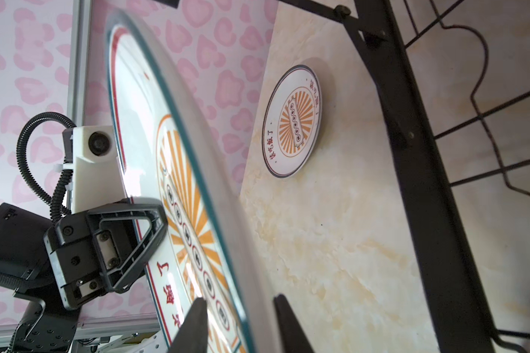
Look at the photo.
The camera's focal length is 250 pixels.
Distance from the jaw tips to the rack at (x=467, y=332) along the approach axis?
3.4 cm

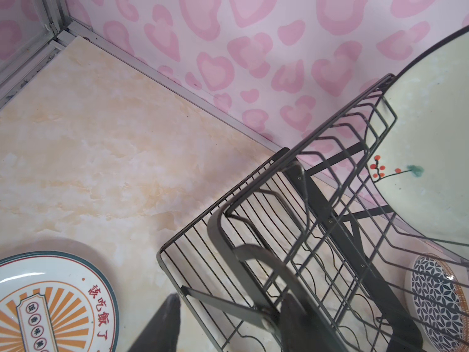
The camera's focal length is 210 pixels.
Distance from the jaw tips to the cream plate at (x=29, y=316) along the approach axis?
8.7 cm

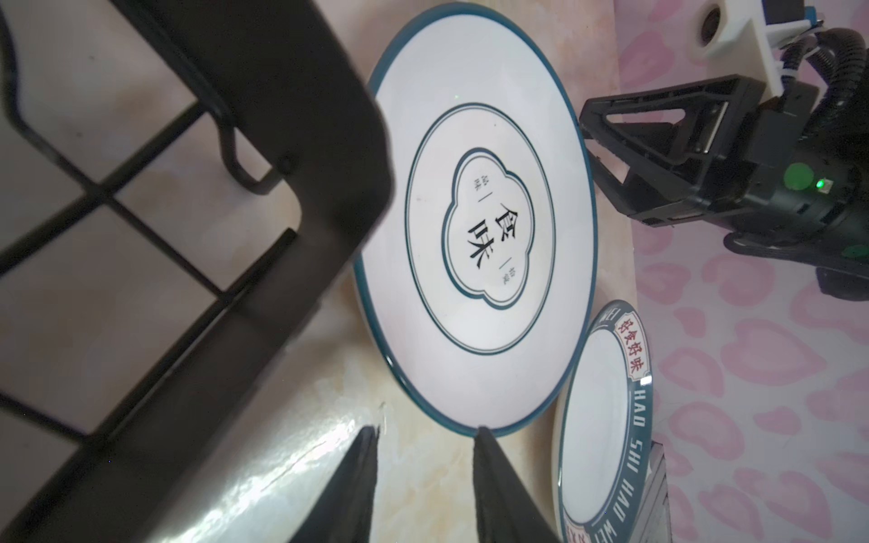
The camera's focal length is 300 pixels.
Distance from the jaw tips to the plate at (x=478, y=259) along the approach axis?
9.3 cm

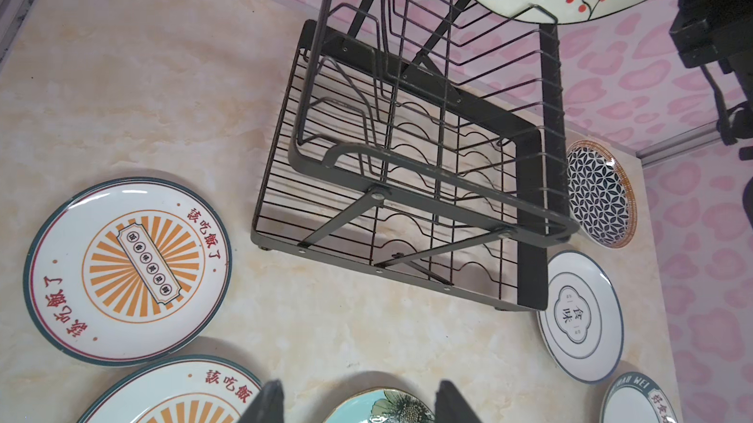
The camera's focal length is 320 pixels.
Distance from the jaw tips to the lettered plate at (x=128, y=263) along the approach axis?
21.7 cm

